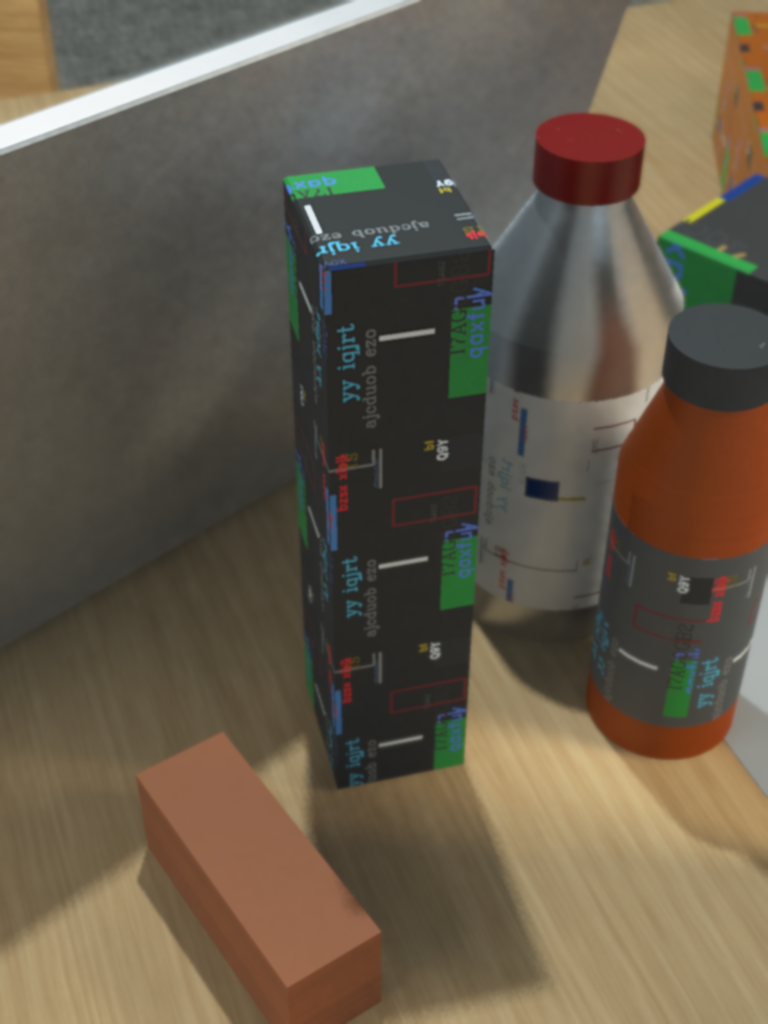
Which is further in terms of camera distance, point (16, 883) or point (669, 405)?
point (16, 883)

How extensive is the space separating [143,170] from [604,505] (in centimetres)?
17.2

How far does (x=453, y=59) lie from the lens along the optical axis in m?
0.42

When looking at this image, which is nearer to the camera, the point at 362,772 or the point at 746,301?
the point at 362,772

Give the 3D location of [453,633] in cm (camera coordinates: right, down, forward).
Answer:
(1.9, 3.3, 40.0)

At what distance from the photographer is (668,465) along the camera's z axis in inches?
14.87

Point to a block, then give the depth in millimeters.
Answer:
[260,888], 367 millimeters

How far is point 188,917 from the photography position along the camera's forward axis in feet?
1.30

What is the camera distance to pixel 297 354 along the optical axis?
37.1cm

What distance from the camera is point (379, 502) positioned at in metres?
0.36

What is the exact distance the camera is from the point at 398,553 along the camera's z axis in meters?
0.38

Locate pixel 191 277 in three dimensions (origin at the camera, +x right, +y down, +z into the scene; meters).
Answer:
(-0.054, -0.065, 0.404)

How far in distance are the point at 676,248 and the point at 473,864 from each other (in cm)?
24.2

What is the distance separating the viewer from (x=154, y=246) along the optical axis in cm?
38.3

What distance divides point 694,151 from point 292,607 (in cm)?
38.8

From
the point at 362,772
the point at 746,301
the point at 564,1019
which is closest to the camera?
the point at 564,1019

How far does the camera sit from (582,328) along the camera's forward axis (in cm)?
40.3
